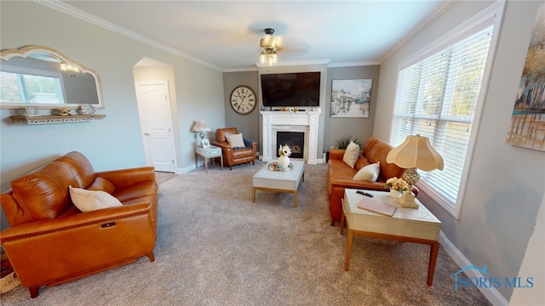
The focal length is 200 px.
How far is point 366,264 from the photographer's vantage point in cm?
182

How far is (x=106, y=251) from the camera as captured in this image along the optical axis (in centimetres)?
164

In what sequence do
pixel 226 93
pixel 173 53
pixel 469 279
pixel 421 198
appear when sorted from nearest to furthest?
pixel 469 279 → pixel 421 198 → pixel 173 53 → pixel 226 93

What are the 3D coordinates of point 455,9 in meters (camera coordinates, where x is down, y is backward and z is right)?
(-1.48, -2.01, 1.88)

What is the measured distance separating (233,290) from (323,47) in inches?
153

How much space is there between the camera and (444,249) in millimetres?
1976

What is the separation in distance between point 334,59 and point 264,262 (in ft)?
14.3

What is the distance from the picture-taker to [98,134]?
2.67 m

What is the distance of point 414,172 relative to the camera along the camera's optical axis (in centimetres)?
171

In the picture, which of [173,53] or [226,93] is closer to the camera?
[173,53]

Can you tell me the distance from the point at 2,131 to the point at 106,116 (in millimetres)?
996

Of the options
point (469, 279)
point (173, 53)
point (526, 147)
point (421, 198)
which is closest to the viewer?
point (526, 147)

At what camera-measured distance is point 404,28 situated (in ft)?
9.01

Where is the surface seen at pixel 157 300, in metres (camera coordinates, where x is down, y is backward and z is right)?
(1.13, -1.50, -0.88)

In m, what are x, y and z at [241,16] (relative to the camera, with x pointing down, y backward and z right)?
(-1.68, -2.40, -0.38)

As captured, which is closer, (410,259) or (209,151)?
(410,259)

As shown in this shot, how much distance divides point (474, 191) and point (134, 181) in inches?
145

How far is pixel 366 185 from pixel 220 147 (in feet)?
11.4

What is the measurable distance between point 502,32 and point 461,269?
6.42 feet

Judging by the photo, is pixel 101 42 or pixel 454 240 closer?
pixel 454 240

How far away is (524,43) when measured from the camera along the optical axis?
4.30 feet

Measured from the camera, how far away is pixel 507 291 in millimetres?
1353

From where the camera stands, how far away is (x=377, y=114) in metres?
4.64
